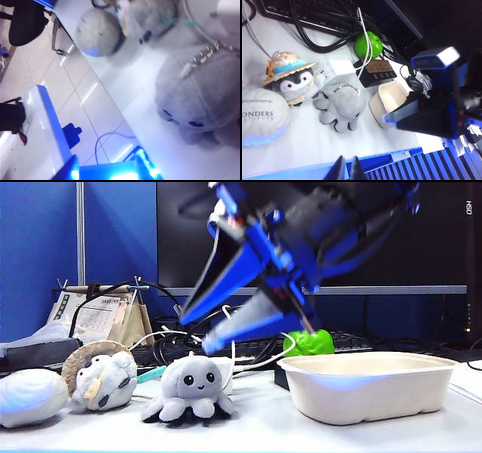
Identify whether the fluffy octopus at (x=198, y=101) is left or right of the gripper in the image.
right
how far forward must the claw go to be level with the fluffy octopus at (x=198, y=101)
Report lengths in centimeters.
2.4 cm
